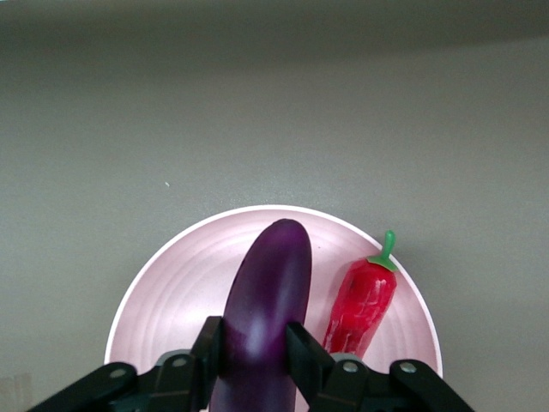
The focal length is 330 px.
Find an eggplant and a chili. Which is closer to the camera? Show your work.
Eggplant: at (269, 282), depth ≈ 14.8 cm
Chili: at (364, 300), depth ≈ 18.9 cm
Comparison: 14.8 < 18.9
Closer: eggplant
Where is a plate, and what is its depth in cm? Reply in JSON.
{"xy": [171, 292], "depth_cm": 20.9}
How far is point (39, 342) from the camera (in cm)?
22.3
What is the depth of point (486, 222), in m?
0.227
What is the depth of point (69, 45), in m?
0.245
